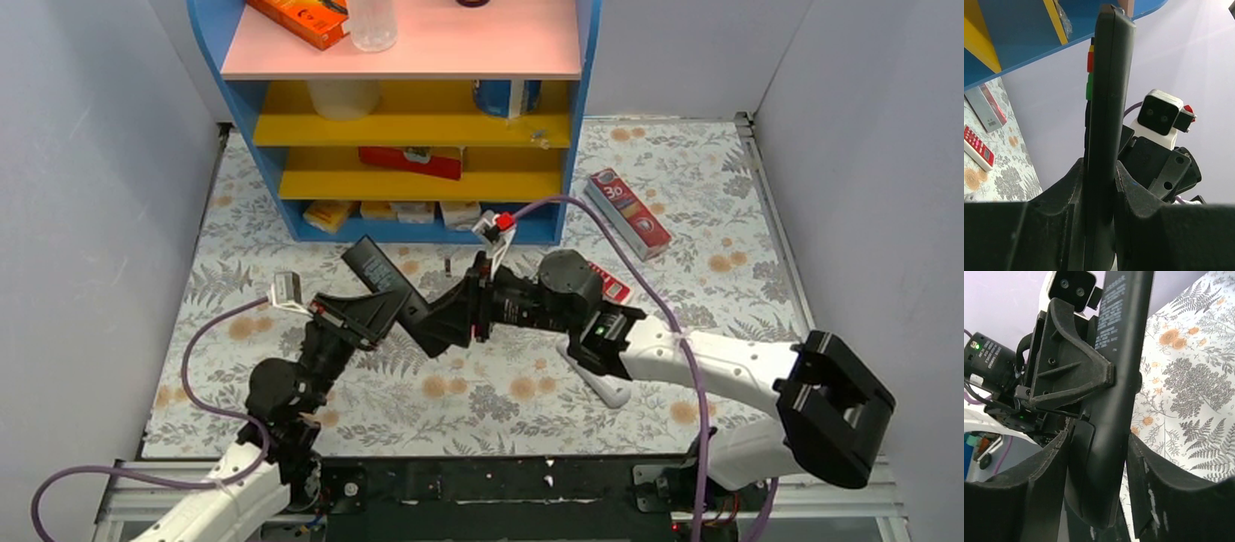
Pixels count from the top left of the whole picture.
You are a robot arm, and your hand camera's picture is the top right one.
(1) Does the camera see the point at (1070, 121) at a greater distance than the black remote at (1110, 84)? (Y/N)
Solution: Y.
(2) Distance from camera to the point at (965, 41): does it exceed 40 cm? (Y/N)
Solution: N.
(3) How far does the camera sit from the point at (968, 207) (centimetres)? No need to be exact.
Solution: Approx. 3 cm.
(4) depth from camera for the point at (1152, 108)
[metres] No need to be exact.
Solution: Approx. 0.25 m.
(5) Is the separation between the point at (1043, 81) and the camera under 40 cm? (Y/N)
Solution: N.
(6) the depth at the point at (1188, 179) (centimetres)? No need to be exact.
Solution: Approx. 30 cm.
